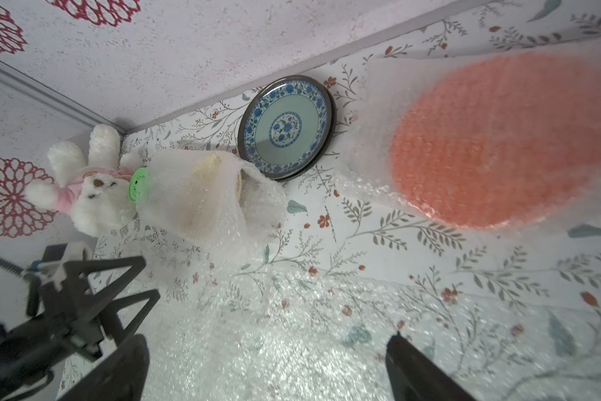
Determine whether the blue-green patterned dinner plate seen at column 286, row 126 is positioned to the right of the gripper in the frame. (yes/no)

yes

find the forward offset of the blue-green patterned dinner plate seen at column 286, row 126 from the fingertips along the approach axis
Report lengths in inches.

13

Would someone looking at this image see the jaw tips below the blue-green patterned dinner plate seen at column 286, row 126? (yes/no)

yes

